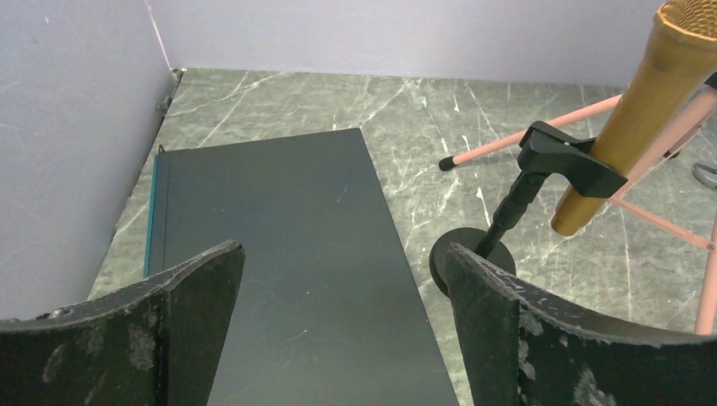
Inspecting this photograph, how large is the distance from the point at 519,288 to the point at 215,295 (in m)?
0.093

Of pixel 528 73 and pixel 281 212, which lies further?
pixel 528 73

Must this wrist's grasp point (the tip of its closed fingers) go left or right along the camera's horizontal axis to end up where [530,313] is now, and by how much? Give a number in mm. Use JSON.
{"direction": "right", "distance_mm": 43}

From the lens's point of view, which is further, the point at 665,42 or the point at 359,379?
the point at 359,379

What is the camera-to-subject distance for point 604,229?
0.524 m

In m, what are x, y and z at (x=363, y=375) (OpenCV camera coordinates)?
(0.006, 0.163, 0.350)

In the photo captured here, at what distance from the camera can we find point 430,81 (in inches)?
27.74

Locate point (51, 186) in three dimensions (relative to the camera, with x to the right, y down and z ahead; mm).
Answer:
(-335, -21, 394)

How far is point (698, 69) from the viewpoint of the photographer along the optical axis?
8.25 inches

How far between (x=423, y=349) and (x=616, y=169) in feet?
0.775

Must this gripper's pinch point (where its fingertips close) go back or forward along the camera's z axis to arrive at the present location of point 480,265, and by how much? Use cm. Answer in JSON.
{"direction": "back", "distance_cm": 3.7}

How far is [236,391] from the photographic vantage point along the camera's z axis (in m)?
0.334

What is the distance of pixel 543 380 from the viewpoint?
71 mm

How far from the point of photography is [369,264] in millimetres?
420

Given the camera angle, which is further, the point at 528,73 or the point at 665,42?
the point at 528,73

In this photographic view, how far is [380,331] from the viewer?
0.376 meters

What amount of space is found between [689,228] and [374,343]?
513 mm

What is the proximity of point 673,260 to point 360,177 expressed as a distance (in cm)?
44.8

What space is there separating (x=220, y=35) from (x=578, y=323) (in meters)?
0.724

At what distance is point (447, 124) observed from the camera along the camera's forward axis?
0.635 meters

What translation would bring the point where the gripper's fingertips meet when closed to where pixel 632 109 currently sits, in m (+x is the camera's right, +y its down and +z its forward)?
(0.193, -0.083, 0.096)

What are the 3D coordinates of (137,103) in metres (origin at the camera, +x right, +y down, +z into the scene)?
(-0.347, -0.160, 0.570)

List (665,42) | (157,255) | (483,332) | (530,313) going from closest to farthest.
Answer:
(530,313)
(483,332)
(665,42)
(157,255)

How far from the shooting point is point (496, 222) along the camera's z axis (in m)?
0.380

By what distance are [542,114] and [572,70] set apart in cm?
13.9

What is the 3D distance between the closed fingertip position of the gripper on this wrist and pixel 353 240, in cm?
28.8

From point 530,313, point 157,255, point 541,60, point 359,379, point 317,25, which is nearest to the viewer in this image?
point 530,313
